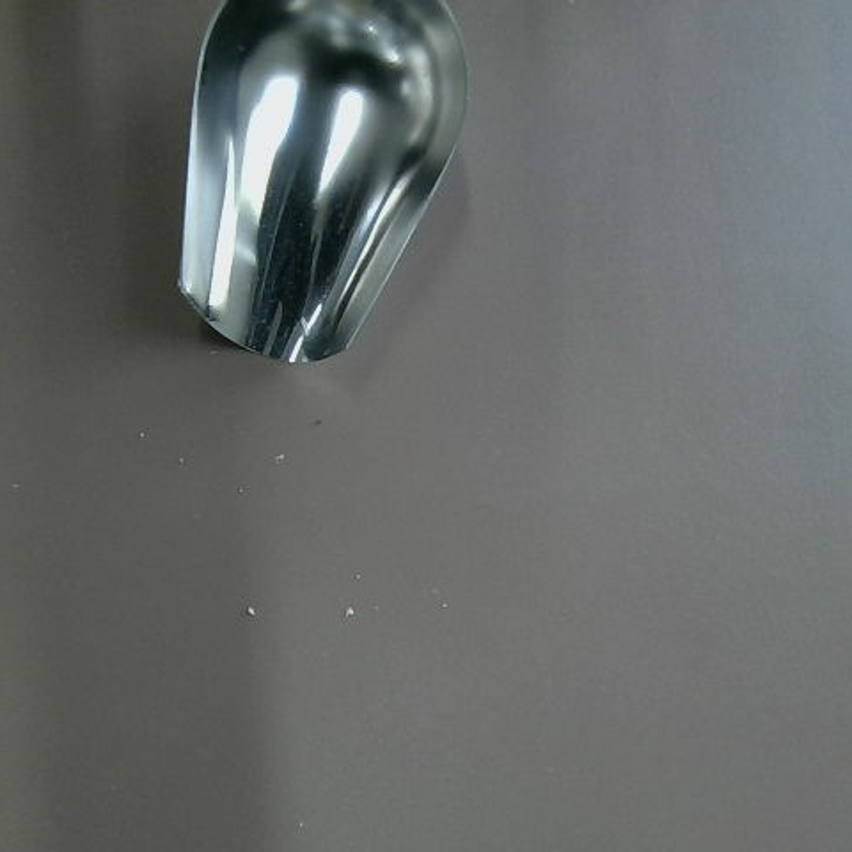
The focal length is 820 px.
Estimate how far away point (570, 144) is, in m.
0.332
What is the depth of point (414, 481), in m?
0.330
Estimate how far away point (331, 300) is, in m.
0.314
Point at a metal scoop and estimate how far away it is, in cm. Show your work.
Location: (316, 169)
Endpoints: (187, 169), (435, 186)
Apparent size = sqrt((435 - 187)^2 + (186 - 169)^2) = 249 px
Physical size: about 9.2 cm
Depth = focal length * physical size / apparent size = 820 * 9.2 / 249 = 30.3 cm
